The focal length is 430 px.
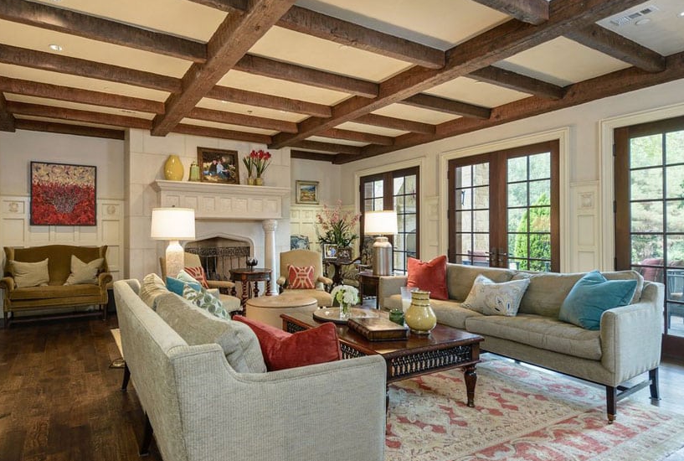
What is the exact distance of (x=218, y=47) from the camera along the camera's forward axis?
311 cm

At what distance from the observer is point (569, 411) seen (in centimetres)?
269

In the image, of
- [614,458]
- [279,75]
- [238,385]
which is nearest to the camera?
[238,385]

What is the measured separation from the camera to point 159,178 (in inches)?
229

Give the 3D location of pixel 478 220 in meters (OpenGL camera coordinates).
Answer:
(1.75, 0.12, -5.59)

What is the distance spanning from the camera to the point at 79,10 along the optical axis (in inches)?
112

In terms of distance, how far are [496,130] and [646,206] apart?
189cm

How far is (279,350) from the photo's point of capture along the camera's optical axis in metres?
1.69

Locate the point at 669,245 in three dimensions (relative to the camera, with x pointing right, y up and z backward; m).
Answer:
(2.90, -0.13, -3.88)

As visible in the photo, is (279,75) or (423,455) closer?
(423,455)

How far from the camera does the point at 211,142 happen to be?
20.6ft

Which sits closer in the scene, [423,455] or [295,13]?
[423,455]

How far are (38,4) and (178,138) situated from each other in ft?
10.9

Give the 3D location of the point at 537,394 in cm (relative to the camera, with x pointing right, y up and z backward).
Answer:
(133, -111, -296)

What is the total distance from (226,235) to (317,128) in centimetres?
221

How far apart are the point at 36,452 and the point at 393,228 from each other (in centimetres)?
381

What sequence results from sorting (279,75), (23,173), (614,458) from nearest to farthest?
(614,458), (279,75), (23,173)

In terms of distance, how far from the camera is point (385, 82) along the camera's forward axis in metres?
4.22

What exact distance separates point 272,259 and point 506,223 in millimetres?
3406

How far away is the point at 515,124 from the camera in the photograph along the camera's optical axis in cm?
517

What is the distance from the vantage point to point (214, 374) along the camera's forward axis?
4.42 feet

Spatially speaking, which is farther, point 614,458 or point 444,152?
point 444,152

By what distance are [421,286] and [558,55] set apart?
2.39m
